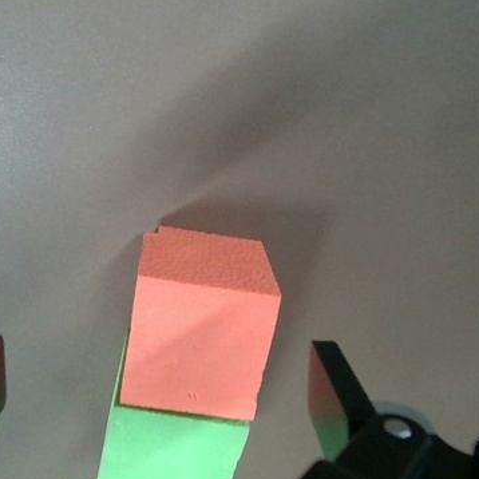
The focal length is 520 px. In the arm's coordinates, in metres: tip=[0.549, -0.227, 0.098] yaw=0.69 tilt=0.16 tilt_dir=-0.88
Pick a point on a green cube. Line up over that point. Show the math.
Green cube: pixel (174, 454)
Spot straight below the gripper: (164, 298)
Gap right in the image ≈ 0.002 m
Gap up in the image ≈ -0.077 m
Image right, in the arm's axes = (cos(yaw), sin(yaw)) = (cos(0.69), sin(0.69)) = (0.771, 0.637)
Image up, in the arm's axes = (-sin(yaw), cos(yaw)) = (-0.637, 0.771)
Move = gap right * image right + gap up * image up = 0.002 * (0.771, 0.637) + (-0.077) * (-0.637, 0.771) = (0.051, -0.058) m
Goal = tip + move = (0.549, -0.227) + (0.051, -0.058) = (0.600, -0.285) m
Length of the move = sqrt(0.051^2 + (-0.058)^2) = 0.077 m
Lined up already (within 0.02 m)? 0.077 >= 0.02, so no
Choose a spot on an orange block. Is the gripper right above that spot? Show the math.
Orange block: pixel (200, 333)
Spot straight below the gripper: (164, 298)
Gap right in the image ≈ 0.014 m
Gap up in the image ≈ -0.016 m
Image right, in the arm's axes = (cos(yaw), sin(yaw)) = (cos(0.69), sin(0.69)) = (0.771, 0.637)
Image up, in the arm's axes = (-sin(yaw), cos(yaw)) = (-0.637, 0.771)
Move = gap right * image right + gap up * image up = 0.014 * (0.771, 0.637) + (-0.016) * (-0.637, 0.771) = (0.021, -0.003) m
Goal = tip + move = (0.549, -0.227) + (0.021, -0.003) = (0.570, -0.230) m
Length of the move = sqrt(0.021^2 + (-0.003)^2) = 0.021 m
Lined up (within 0.02 m)? 0.021 >= 0.02, so no
